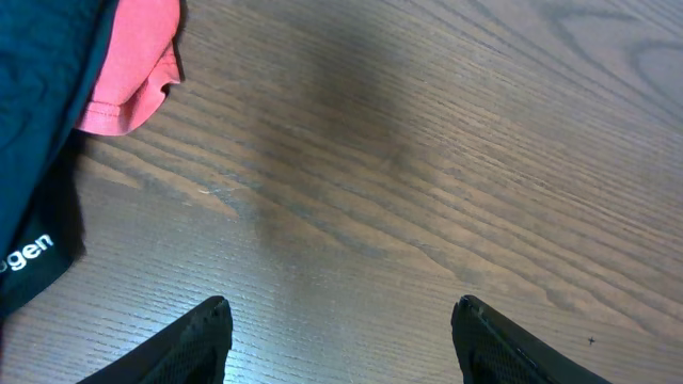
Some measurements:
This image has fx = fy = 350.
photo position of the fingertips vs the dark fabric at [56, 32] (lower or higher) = lower
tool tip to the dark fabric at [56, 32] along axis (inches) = 4.6
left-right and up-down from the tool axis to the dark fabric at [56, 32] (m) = 0.143 left; 0.069 up
